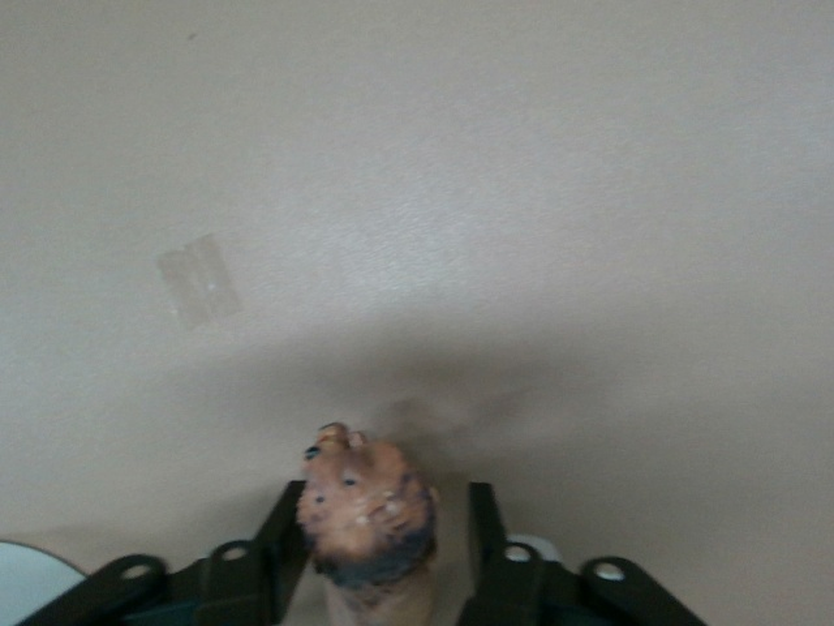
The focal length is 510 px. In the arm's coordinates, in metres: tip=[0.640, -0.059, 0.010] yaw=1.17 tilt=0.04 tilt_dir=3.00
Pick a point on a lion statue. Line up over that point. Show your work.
Lion statue: at (368, 509)
Where the gripper would land: (389, 509)
Offset right in the picture ≈ -0.001 m
Offset up in the picture ≈ 0.022 m
Picture right, in the arm's axes = (cos(yaw), sin(yaw)) = (cos(1.17), sin(1.17)) = (0.390, 0.921)
Picture up, in the arm's axes = (-sin(yaw), cos(yaw)) = (-0.921, 0.390)
Move = offset right × picture right + offset up × picture up = -0.001 × (0.390, 0.921) + 0.022 × (-0.921, 0.390) = (-0.021, 0.008) m
Goal = tip + move = (0.640, -0.059) + (-0.021, 0.008) = (0.619, -0.051) m
Length of the move = √((-0.021)² + 0.008²) = 0.022 m
Lined up before the move (within 0.02 m)? 0.022 ≥ 0.02, so no
